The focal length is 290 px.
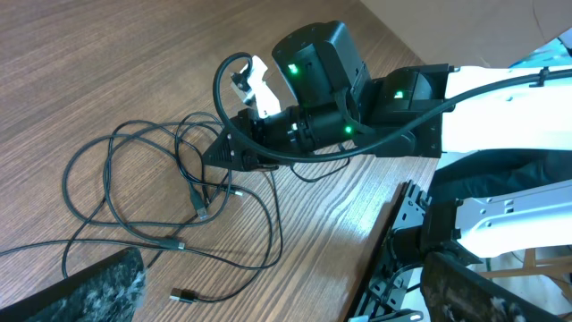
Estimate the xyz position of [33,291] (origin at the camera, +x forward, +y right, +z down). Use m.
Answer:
(0.312, -0.275, 0.141)

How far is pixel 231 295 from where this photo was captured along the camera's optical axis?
1.278 ft

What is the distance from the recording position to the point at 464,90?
0.784 ft

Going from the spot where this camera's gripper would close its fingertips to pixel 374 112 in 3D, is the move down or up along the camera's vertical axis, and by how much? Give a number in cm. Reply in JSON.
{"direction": "up", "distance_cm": 7.9}

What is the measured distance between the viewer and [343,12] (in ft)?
2.42

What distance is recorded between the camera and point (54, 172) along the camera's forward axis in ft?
1.18

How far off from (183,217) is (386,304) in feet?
1.10

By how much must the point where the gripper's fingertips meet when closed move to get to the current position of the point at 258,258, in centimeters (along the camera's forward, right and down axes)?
(32.9, -4.0, 10.8)

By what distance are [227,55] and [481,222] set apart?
47.7 cm

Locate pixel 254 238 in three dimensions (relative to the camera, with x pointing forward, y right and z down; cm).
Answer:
(43.2, -4.8, 11.4)

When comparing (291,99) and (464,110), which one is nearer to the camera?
(464,110)

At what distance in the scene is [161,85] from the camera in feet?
1.51

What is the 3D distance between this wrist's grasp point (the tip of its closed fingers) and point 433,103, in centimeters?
20.6

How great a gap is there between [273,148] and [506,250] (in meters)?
0.30

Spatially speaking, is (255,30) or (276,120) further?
(255,30)

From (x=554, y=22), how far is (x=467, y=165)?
994 millimetres

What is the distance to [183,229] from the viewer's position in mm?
397

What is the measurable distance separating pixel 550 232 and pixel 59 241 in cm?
54.0

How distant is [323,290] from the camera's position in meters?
0.45

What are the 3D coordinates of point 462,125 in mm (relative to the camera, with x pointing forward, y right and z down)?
(236, 144, -29)

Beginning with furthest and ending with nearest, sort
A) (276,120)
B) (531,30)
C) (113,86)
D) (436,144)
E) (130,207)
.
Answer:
(531,30) → (113,86) → (130,207) → (276,120) → (436,144)

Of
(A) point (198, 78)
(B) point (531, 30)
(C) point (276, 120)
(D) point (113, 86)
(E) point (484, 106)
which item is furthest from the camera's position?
(B) point (531, 30)

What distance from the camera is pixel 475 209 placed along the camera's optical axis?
36.4 cm

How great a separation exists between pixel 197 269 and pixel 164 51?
0.36 metres

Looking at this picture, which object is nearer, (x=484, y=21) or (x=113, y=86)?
(x=113, y=86)

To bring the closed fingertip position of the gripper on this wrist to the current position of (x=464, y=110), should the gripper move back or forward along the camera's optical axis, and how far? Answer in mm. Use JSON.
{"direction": "forward", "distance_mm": 134}

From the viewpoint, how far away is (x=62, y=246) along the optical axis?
336 millimetres
